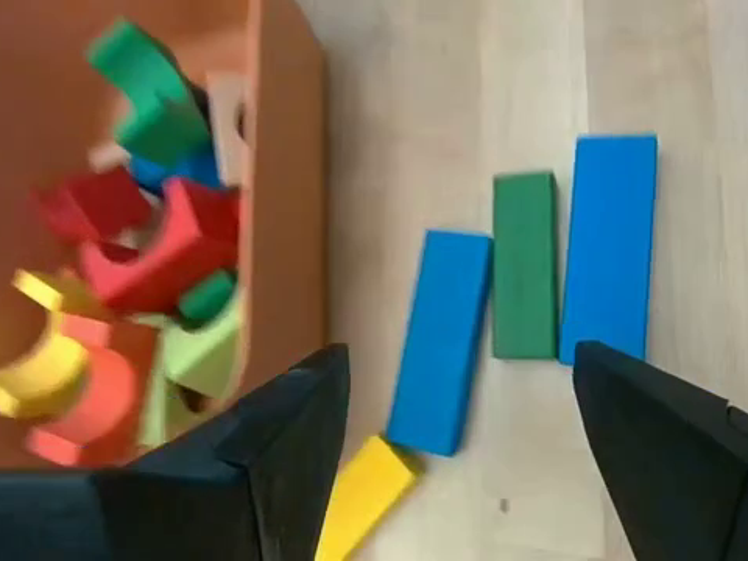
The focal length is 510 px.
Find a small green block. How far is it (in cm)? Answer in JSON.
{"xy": [525, 285], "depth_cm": 19.9}
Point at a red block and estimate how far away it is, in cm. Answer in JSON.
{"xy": [141, 281], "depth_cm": 20.9}
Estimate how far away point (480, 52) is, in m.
0.237
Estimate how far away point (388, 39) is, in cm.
25.7
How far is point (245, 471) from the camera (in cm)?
5.8
